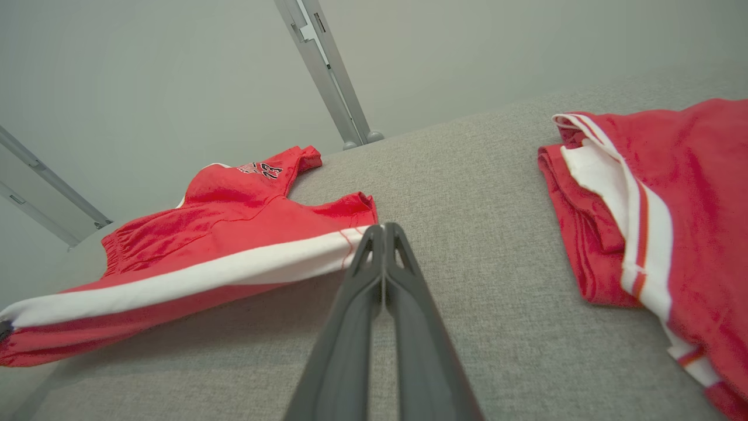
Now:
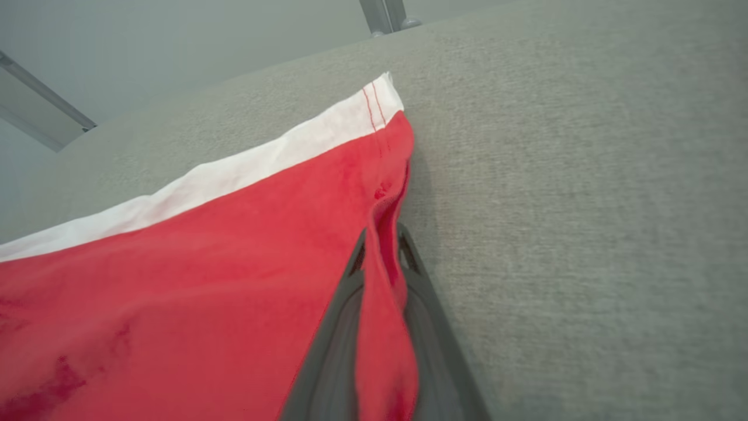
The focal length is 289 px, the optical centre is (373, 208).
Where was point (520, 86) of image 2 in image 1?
[401, 186]
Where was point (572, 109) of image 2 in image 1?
[423, 197]
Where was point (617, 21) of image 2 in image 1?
[460, 144]
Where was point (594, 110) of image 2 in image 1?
[433, 197]
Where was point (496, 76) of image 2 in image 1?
[390, 180]
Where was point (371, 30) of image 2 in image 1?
[345, 141]
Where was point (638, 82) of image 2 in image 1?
[458, 180]
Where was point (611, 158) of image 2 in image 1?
[434, 222]
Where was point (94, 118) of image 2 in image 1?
[106, 214]
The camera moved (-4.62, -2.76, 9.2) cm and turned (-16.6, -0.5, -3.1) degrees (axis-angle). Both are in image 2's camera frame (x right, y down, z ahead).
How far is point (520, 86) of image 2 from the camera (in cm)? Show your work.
Match in image 1: (401, 186)
Lens distortion: small
Corrected for the turn = (401, 186) rotated by (16.6, 0.5, 3.1) degrees = (409, 99)
Shift in x = 409 − 520 = -111 px
Pixels from centre = 409 − 373 = 36 px
Depth = (focal length × move right − pixels from centre × move ahead) / shift = (289 × (-4.62) − 36 × 9.2) / (-111) = (-1335.18 − 331.2) / (-111) = -1666.38 / (-111) = 15.0 cm
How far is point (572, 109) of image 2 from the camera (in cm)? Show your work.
Match in image 1: (423, 197)
Lens distortion: small
Corrected for the turn = (423, 197) rotated by (16.6, 0.5, 3.1) degrees = (431, 113)
Shift in x = 431 − 572 = -141 px
Pixels from centre = 431 − 373 = 58 px
Depth = (focal length × move right − pixels from centre × move ahead) / shift = (289 × (-4.62) − 58 × 9.2) / (-141) = (-1335.18 − 533.6) / (-141) = -1868.78 / (-141) = 13.3 cm
